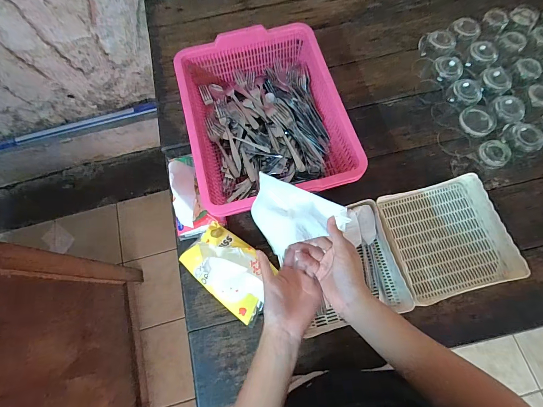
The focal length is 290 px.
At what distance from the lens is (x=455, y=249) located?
1.904 feet

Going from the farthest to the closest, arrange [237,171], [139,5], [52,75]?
[52,75], [139,5], [237,171]

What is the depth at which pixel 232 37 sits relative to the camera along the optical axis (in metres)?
0.62

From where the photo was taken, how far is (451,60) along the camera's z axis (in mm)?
653

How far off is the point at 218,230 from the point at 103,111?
107.1 cm

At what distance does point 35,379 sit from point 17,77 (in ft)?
3.36

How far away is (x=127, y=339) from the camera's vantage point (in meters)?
1.04

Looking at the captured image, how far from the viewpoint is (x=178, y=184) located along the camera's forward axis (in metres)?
0.57

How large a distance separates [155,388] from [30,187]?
1.12 metres

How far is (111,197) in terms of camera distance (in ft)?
4.82

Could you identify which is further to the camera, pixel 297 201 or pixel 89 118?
pixel 89 118

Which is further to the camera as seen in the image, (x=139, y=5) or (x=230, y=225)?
(x=139, y=5)

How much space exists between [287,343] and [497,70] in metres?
0.70

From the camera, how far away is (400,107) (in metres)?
0.70

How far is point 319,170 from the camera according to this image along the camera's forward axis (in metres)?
0.63

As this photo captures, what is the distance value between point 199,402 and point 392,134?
679 millimetres

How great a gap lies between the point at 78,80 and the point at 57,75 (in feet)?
0.22

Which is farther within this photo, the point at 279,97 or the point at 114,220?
the point at 114,220

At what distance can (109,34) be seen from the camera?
987 millimetres

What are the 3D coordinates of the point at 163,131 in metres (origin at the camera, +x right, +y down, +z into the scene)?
(-0.263, -0.175, 0.708)

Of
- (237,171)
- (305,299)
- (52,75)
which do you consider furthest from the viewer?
(52,75)

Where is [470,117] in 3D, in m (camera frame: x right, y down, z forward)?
(0.402, -0.173, 0.596)

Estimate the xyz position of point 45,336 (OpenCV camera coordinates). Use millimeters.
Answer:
(-555, 326, 716)
